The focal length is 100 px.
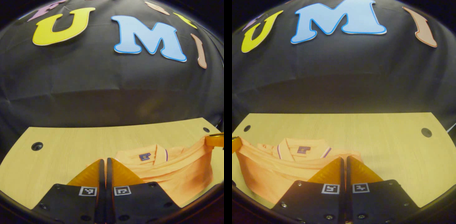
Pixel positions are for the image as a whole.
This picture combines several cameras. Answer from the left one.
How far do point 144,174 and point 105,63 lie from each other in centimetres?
43.9

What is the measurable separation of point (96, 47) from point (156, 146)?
1.563 ft

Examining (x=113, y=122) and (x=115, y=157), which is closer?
(x=115, y=157)

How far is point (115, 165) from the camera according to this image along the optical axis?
12.1 cm

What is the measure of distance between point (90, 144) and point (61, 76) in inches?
12.97

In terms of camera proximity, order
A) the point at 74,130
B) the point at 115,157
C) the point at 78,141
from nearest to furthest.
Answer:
1. the point at 115,157
2. the point at 78,141
3. the point at 74,130

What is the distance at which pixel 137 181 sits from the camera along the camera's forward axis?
0.083 meters

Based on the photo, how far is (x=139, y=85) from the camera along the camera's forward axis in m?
0.390

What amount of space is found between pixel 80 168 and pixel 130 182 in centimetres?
22.6

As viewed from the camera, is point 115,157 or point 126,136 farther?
point 126,136

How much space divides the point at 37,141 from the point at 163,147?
0.528m

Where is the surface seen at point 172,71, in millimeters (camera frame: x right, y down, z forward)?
(278, -207, 358)

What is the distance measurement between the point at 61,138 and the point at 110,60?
41.2 centimetres

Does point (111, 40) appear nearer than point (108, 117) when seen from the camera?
Yes

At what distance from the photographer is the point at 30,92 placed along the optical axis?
0.358 m

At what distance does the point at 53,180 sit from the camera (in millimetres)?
183

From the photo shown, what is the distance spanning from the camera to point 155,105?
1.457 ft

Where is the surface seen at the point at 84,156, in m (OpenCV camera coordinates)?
(-0.090, 0.169, 0.297)

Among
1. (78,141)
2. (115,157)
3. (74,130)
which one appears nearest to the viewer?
(115,157)

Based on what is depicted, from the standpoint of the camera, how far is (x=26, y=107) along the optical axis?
15.45 inches

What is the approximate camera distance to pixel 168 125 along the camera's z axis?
462 mm

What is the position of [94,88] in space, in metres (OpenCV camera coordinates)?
(-0.069, -0.109, 0.385)

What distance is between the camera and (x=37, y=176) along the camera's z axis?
17.8cm
